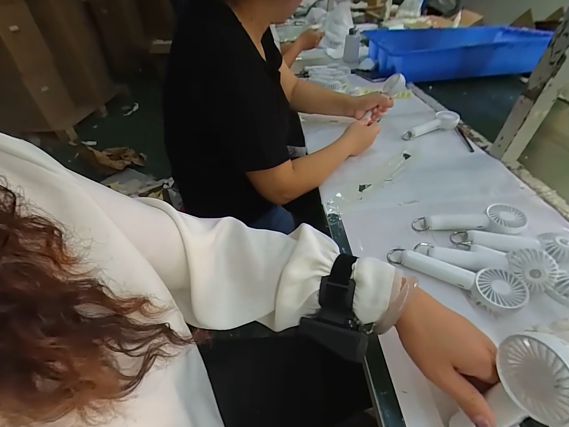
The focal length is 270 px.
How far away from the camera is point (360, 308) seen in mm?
267

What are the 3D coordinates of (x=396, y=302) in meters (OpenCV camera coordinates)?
(0.104, 0.082, 0.252)

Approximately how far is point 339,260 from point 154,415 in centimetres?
20.8

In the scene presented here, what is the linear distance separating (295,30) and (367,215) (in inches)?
63.20

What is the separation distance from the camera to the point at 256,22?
1.539 ft

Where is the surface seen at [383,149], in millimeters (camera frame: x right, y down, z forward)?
(239, -154, 657)

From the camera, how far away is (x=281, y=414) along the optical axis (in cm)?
45.3

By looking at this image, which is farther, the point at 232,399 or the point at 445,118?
the point at 445,118

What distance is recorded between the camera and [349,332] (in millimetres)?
273

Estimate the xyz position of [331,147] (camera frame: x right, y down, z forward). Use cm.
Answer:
(10.1, -14.1, 57.7)

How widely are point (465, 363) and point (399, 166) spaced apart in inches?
17.82

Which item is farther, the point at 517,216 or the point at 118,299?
the point at 517,216

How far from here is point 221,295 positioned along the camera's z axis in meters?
0.301

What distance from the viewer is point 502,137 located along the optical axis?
1.904ft

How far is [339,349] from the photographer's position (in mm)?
281

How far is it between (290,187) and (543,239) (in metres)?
0.399

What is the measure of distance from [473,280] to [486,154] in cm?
40.6

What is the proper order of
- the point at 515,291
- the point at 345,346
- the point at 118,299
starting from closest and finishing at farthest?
the point at 118,299 → the point at 345,346 → the point at 515,291

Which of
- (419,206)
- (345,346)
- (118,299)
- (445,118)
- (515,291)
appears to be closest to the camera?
(118,299)

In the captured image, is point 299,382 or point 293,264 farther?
point 299,382

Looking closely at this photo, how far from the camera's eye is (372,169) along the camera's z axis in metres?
0.595

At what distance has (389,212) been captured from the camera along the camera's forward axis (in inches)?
19.72

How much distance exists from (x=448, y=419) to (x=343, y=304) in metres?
0.155
